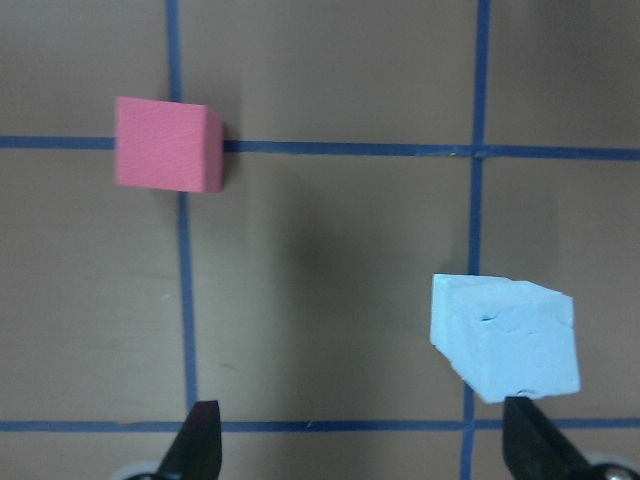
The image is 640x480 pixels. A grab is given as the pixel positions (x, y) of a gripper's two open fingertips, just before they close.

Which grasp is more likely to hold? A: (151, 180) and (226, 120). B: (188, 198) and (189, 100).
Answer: B

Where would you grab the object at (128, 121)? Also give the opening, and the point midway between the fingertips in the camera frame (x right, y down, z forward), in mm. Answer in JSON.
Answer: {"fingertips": [[169, 91], [181, 203]], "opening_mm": 89, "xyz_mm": [-118, -75, 373]}

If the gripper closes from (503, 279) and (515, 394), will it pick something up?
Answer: Yes

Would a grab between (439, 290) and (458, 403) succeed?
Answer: No

